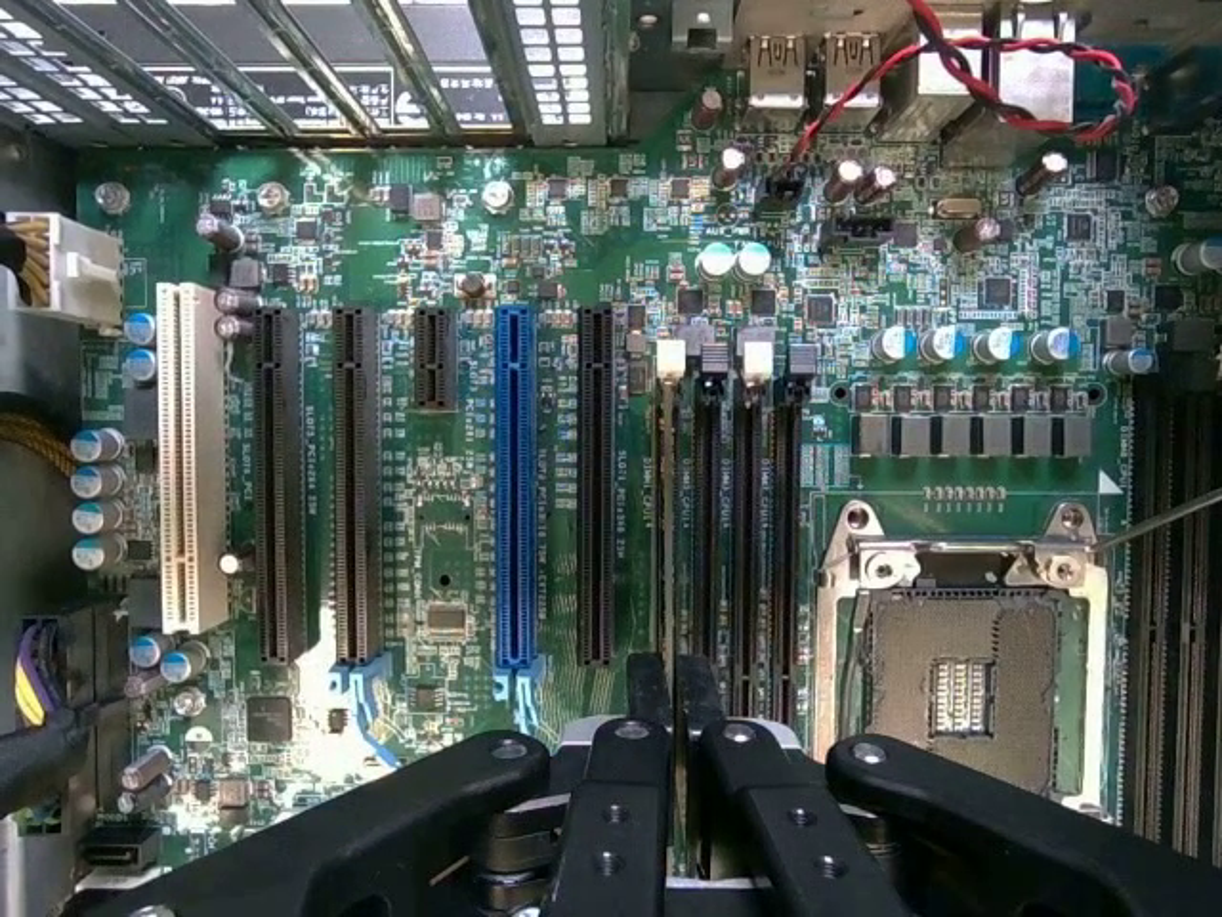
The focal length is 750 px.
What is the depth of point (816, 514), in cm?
19.7
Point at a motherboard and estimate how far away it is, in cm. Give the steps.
Pixel: (485, 425)
Endpoints: (123, 487), (1131, 436)
Size in the image = sqrt((1131 - 123)^2 + (487 - 436)^2) = 1009 px
Physical size ≈ 26.7 cm
Depth = focal length * physical size / size in the image = 750 * 26.7 / 1009 = 19.8 cm
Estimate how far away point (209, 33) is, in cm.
19.4
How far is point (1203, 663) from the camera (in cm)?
19.6
